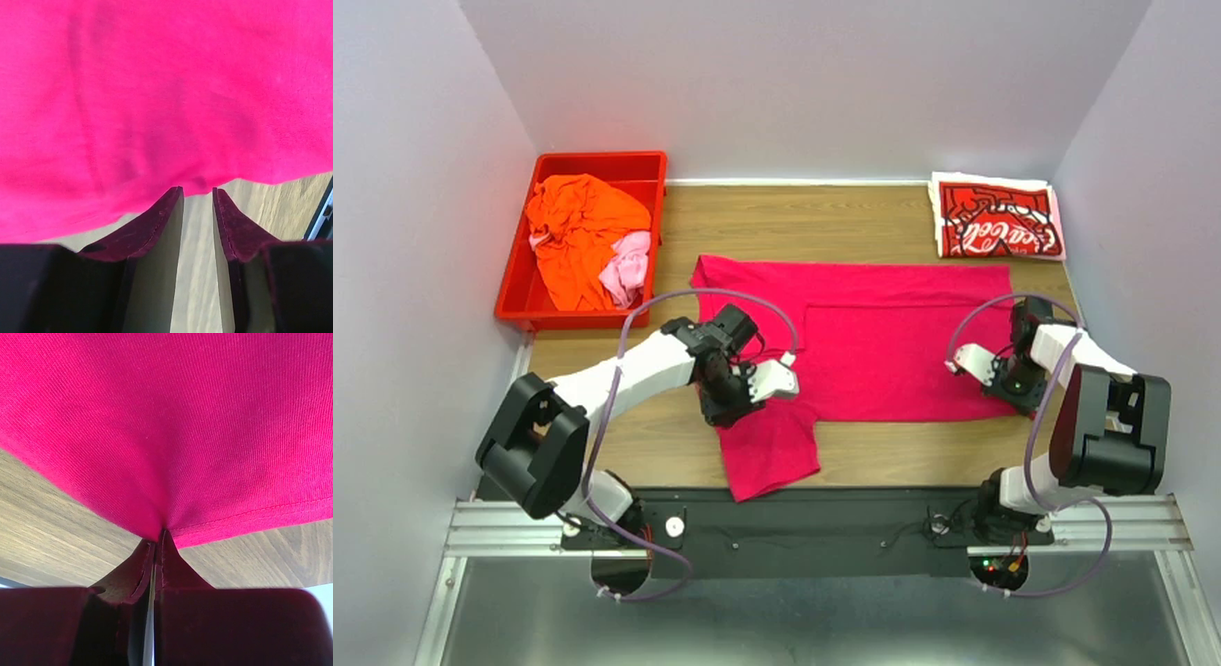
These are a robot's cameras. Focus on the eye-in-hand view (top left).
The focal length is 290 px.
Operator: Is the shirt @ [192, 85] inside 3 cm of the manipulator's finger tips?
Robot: no
